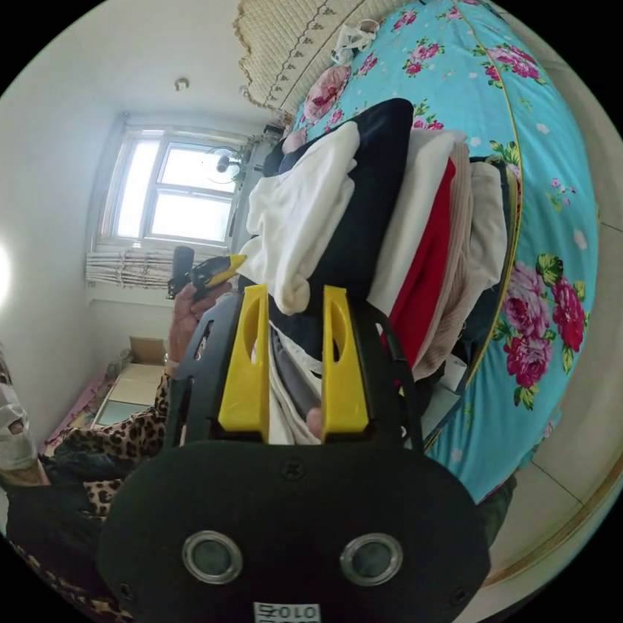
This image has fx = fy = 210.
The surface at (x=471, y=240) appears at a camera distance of 7.7 inches.
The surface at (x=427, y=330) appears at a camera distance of 7.0 inches.
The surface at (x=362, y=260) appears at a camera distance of 6.3 inches.
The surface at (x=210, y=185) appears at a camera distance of 88.4 inches.
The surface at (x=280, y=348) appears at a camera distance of 12.7 inches.
